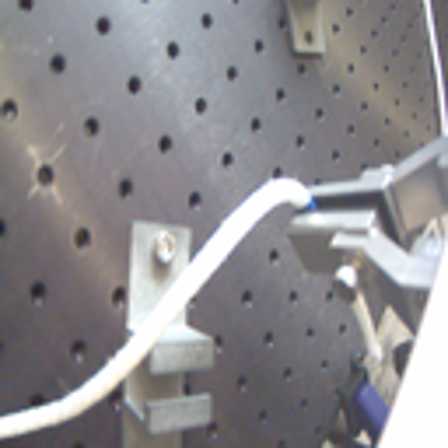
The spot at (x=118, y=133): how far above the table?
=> Its height is 0.0 cm.
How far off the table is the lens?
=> It's 14.9 cm up.
